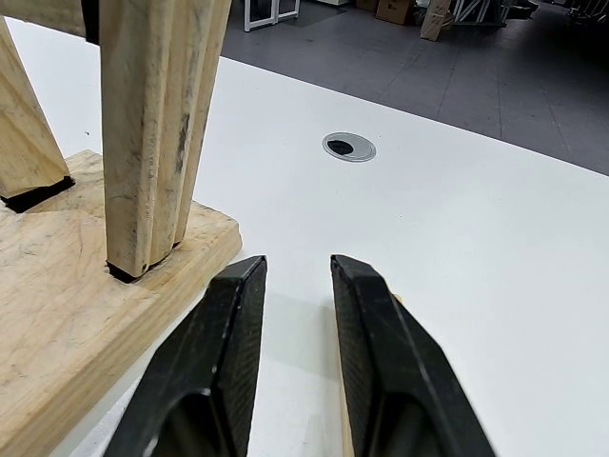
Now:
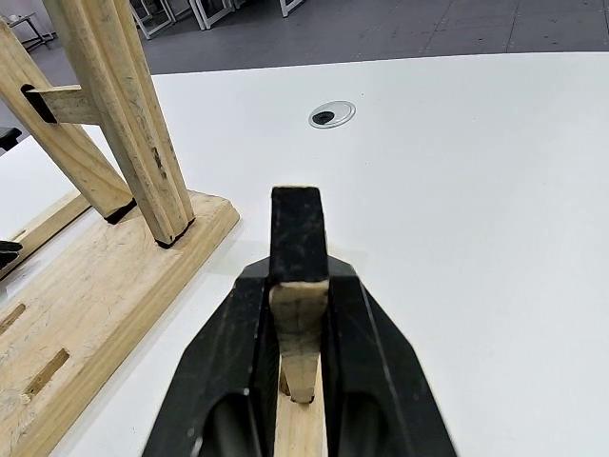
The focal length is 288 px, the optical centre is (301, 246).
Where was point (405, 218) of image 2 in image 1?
[462, 297]
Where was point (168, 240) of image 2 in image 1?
[138, 271]
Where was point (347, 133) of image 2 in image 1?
[371, 173]
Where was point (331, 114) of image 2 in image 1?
[349, 147]
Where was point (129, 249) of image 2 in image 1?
[47, 269]
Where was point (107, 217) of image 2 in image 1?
[8, 198]
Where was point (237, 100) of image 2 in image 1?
[226, 91]
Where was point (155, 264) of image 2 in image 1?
[102, 309]
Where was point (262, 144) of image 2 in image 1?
[264, 153]
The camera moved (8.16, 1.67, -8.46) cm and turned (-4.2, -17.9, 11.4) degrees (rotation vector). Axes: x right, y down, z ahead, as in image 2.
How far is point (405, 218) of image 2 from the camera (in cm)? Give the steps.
Same point in image 1: (462, 297)
Lens distortion: small
Corrected for the turn = (462, 297) rotated by (4.2, 17.9, -11.4) degrees = (616, 234)
Disparity in x = 616 - 405 = 211 px
Pixels from centre = 616 - 301 = 315 px
Depth = (focal length * move right - pixels from centre * move ahead) / disparity = (288 * 8.16 - 315 * (-8.46)) / 211 = (2350.08 - (-2664.9)) / 211 = 5014.98 / 211 = 23.8 cm
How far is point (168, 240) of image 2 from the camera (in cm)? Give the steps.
Same point in image 1: (138, 271)
Lens distortion: small
Corrected for the turn = (138, 271) rotated by (4.2, 17.9, -11.4) degrees = (247, 268)
Disparity in x = 247 - 168 = 79 px
Pixels from centre = 247 - 301 = -54 px
Depth = (focal length * move right - pixels from centre * move ahead) / disparity = (288 * 8.16 - (-54) * (-8.46)) / 79 = (2350.08 - 456.84) / 79 = 1893.24 / 79 = 24.0 cm
